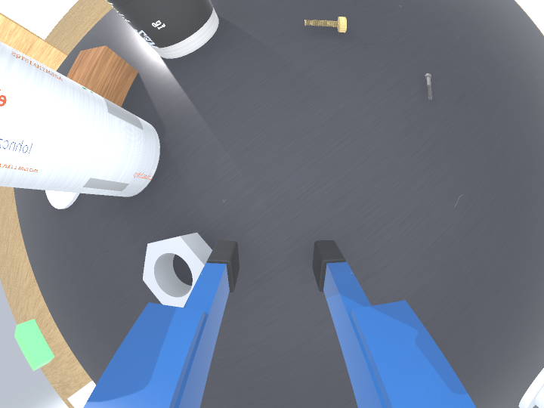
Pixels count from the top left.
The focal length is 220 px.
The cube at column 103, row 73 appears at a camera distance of 10.4 cm.
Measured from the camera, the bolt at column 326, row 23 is 11.0 cm away.
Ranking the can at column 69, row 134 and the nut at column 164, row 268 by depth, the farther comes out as the nut.
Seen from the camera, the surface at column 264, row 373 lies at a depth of 11.6 cm.
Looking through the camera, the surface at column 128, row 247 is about 13.0 cm away.
